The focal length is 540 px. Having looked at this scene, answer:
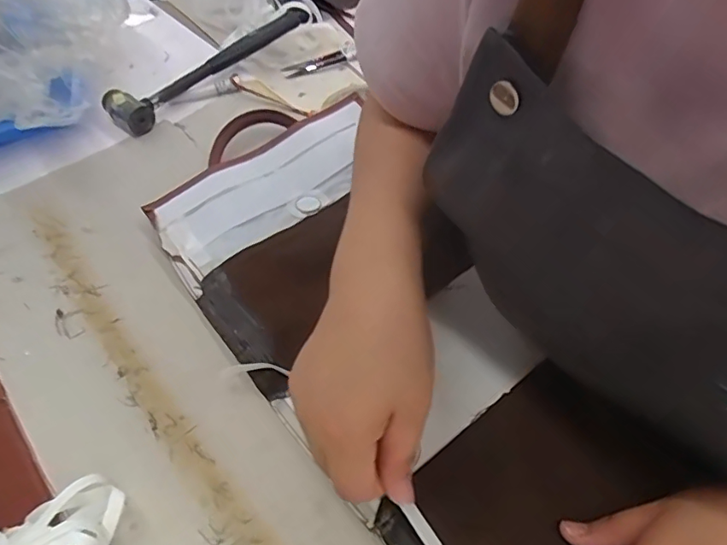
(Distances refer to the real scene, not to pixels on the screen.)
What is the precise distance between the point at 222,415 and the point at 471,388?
0.558 feet

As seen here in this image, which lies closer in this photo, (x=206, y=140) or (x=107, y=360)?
(x=107, y=360)

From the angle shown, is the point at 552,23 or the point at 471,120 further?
the point at 471,120

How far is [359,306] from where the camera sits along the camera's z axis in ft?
0.906

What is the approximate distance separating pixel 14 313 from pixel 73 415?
114 mm

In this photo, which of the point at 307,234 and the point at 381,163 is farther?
the point at 307,234

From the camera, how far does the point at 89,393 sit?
1.187 ft

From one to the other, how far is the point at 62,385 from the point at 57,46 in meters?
0.352

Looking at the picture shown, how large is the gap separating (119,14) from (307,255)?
0.348 metres

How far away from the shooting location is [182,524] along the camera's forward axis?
0.310 metres

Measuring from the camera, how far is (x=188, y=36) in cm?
64.6

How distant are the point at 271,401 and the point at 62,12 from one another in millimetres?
443

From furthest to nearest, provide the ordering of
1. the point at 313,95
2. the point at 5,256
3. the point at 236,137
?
the point at 313,95
the point at 236,137
the point at 5,256

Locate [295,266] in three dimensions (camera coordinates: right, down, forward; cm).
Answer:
(-5.4, -0.5, 42.0)

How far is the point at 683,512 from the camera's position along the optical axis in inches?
10.70

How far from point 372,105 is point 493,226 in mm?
169

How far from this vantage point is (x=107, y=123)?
0.553 meters

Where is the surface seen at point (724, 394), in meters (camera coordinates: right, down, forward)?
(0.146, 0.050, 0.222)

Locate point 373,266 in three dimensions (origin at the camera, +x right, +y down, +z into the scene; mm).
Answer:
(5, -3, 288)

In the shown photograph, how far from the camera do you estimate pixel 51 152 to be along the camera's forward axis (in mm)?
521

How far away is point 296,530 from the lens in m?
0.309

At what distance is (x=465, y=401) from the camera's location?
36.5 centimetres

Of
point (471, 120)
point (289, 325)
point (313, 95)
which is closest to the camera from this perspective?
point (471, 120)
